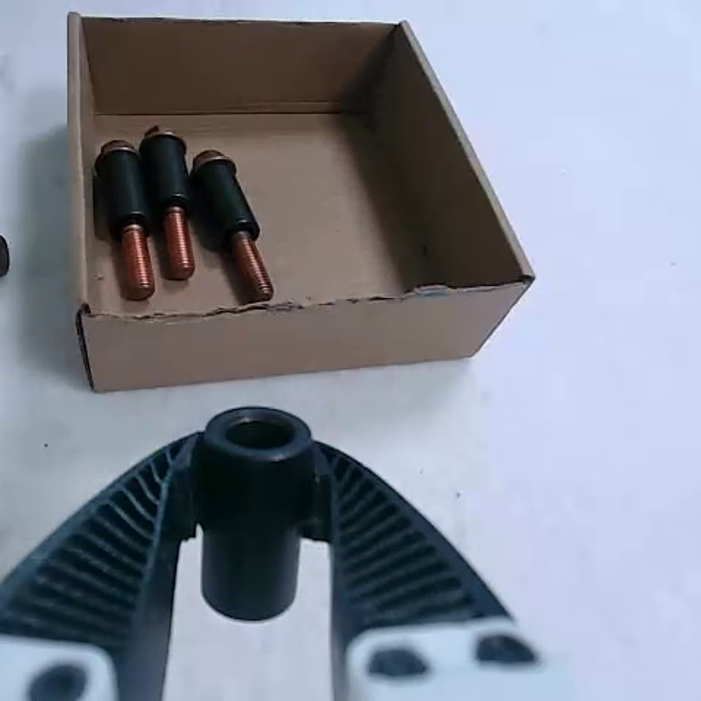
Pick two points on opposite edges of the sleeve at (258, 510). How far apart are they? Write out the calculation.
True span ~ 4.2 cm
Endpoints: (258, 408), (258, 619)
Span in the image = 619 - 408 = 211 px
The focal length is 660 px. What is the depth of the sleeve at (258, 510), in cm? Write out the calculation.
Depth = focal length * true span / span in the image = 660 * 4.2 / 211 = 13.1 cm
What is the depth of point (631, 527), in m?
0.233
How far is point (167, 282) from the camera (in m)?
0.260
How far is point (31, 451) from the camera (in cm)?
21.8
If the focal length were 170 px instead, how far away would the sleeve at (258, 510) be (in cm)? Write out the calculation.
Depth = focal length * true span / span in the image = 170 * 4.2 / 211 = 3.4 cm
